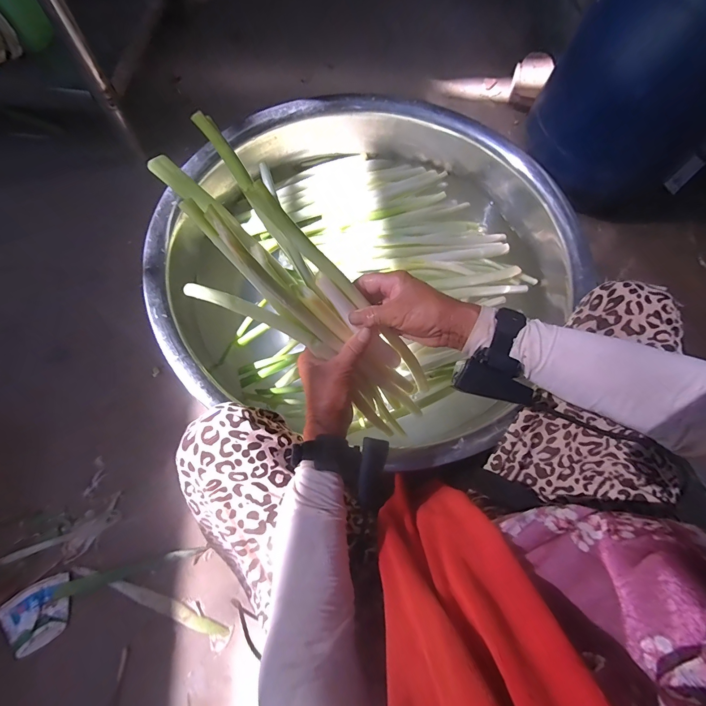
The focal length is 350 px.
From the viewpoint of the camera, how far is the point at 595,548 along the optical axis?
0.25 m

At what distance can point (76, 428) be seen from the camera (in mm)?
725

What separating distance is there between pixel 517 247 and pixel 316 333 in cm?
61.0

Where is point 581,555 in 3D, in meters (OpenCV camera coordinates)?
(0.161, 0.143, 0.247)

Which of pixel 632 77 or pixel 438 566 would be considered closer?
pixel 438 566

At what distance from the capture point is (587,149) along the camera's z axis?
0.82 meters

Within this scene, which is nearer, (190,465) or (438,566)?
(438,566)

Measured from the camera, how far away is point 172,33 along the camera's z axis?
43.20 inches

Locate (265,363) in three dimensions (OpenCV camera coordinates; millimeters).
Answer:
(-158, 18, 628)

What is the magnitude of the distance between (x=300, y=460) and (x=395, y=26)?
1.60m

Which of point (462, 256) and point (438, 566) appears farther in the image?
point (462, 256)

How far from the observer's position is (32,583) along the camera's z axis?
2.083ft

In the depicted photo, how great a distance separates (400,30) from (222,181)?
41.70 inches

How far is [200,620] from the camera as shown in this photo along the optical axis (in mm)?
590

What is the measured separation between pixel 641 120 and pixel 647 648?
0.95 meters

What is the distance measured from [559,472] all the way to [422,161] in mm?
754

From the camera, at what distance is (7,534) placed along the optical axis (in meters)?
0.68

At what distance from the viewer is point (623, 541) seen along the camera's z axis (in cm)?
24.0

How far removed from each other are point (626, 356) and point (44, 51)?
1326 mm

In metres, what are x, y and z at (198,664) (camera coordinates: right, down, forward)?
(-0.251, 0.507, 0.568)

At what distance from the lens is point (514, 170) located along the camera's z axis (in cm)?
72.5

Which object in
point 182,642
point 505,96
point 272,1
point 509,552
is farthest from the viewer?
point 272,1

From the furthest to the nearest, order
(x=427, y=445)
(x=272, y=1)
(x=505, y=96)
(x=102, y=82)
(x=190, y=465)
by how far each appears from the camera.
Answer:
(x=272, y=1) → (x=505, y=96) → (x=102, y=82) → (x=427, y=445) → (x=190, y=465)
